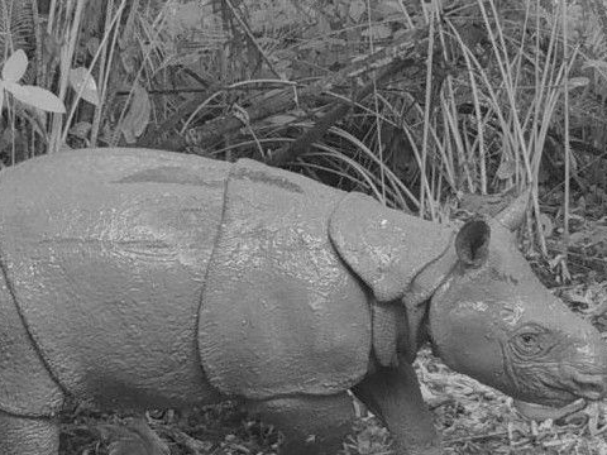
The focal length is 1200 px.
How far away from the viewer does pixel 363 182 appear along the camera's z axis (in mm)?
5675

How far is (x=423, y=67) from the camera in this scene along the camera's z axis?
515 centimetres

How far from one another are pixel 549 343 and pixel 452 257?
1.10 ft

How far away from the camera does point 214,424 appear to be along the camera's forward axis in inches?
163

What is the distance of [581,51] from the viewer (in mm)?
5611

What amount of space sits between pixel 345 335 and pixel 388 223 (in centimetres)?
34

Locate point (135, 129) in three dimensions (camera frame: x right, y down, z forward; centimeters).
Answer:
(-68, -40, 487)

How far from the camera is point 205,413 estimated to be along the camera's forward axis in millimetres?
4187

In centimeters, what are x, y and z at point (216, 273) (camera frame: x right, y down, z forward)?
(-23, 12, 313)

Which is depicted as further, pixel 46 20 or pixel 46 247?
pixel 46 20

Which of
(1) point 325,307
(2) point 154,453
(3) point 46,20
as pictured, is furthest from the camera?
(3) point 46,20

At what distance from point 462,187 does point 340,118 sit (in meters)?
0.61

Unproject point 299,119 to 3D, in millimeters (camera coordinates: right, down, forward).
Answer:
(-20, -483, 5369)

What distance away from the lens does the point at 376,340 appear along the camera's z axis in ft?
10.5

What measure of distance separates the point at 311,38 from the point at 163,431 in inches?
88.8

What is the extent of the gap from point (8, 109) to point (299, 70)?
1587 mm

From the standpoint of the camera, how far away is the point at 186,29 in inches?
214

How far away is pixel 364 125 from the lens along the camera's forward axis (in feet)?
19.0

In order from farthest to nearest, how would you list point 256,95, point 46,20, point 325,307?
point 256,95 → point 46,20 → point 325,307

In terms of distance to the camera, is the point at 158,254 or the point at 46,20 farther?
the point at 46,20

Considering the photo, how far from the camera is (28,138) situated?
4.70 meters

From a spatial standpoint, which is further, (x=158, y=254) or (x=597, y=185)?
(x=597, y=185)

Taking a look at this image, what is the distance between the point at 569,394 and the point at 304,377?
2.30 feet
